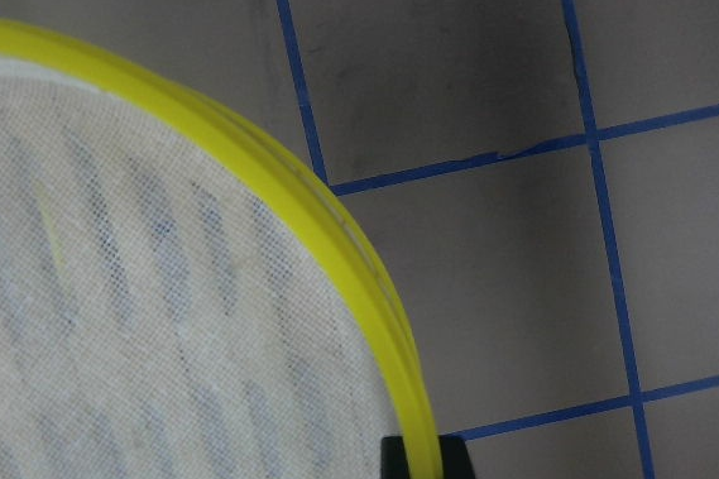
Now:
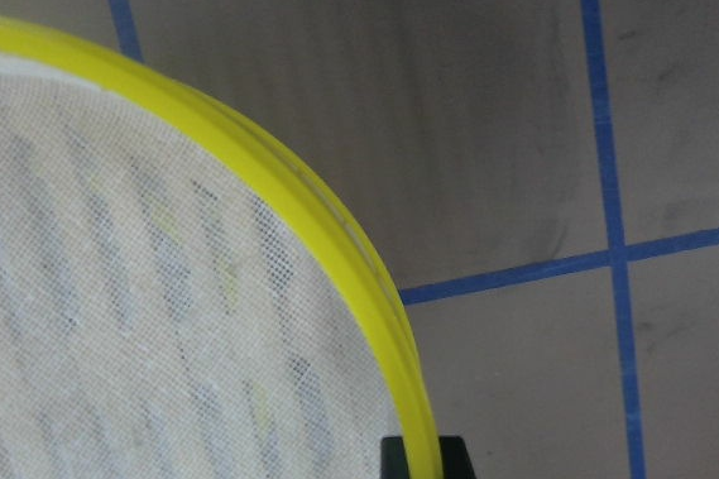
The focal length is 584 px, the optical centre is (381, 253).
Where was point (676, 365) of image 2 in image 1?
hidden
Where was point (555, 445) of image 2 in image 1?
hidden
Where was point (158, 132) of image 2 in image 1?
moved
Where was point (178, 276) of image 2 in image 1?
moved
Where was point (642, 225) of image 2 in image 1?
[337, 171]
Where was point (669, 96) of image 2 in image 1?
[343, 86]
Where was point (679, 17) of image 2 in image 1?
[343, 36]
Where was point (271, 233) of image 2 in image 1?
moved
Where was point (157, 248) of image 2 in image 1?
moved
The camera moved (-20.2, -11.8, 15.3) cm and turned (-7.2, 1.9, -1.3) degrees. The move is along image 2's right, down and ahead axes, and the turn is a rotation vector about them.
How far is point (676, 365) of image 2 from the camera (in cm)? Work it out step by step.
Match in image 1: hidden, so can't triangulate
Estimated depth ≈ 35.3 cm
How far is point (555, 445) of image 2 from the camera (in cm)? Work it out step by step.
Match in image 1: hidden, so can't triangulate
Estimated depth ≈ 36.1 cm
